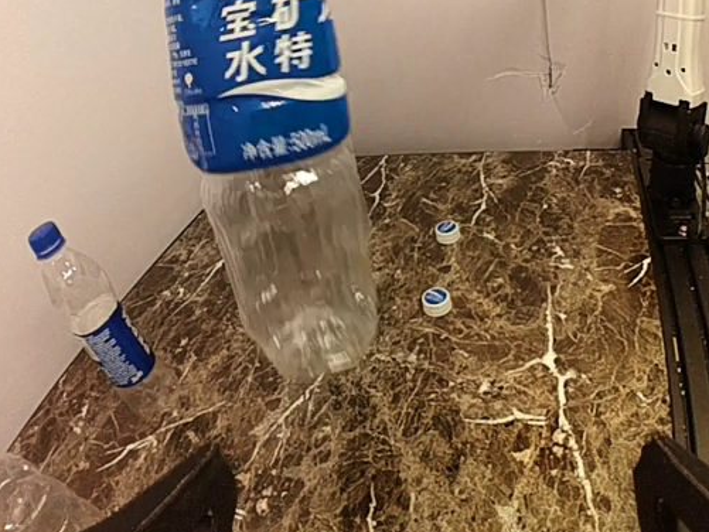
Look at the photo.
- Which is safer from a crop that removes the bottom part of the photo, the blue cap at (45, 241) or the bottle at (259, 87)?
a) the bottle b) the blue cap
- a
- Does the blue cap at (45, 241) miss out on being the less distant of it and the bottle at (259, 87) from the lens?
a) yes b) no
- a
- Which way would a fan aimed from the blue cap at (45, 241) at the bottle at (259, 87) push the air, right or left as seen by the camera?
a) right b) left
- a
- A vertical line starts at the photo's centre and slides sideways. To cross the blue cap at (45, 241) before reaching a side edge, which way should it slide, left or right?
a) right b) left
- b
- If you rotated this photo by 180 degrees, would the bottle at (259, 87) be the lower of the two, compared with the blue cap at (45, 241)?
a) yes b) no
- a
